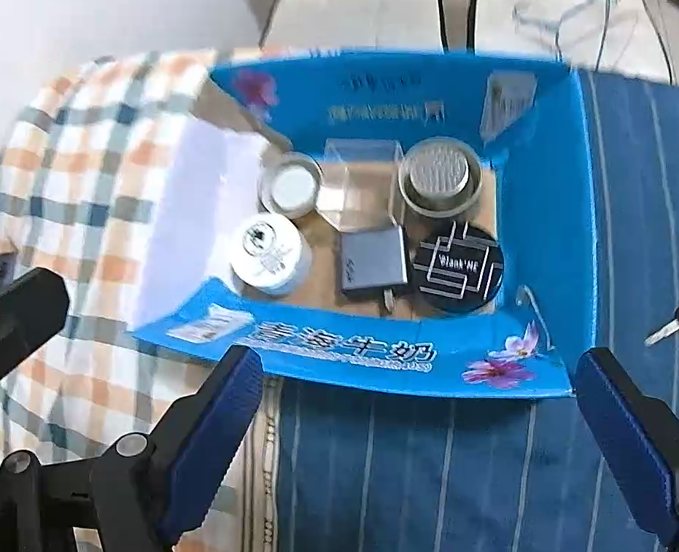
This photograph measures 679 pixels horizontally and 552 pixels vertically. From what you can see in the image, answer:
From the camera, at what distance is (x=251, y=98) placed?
1.276 ft

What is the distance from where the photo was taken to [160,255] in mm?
356

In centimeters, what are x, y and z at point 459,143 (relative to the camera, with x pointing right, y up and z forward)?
(9.6, 10.7, 34.1)

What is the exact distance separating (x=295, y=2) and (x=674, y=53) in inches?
47.15

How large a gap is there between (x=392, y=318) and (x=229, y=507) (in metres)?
0.241

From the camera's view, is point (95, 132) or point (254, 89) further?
point (95, 132)

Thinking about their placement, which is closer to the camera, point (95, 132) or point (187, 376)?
point (187, 376)

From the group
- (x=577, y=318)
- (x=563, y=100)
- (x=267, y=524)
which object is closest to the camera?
(x=577, y=318)

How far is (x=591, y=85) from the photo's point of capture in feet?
1.221

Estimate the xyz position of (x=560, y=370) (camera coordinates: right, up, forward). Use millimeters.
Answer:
(132, -61, 246)

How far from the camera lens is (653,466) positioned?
65 millimetres

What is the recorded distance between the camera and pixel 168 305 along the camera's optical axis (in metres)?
0.365

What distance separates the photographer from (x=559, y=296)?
0.266m

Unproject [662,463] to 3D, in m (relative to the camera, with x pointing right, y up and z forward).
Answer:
(0.058, -0.037, 0.062)

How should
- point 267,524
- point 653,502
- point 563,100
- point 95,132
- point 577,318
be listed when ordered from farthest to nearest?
point 95,132
point 267,524
point 563,100
point 577,318
point 653,502

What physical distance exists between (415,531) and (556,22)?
89.3 cm

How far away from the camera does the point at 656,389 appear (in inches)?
11.78

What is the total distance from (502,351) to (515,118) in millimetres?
190

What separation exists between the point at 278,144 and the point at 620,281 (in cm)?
34.4

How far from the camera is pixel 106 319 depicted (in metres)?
0.463

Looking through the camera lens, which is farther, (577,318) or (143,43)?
(143,43)

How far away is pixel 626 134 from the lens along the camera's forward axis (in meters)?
0.352

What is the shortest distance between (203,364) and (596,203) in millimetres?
396
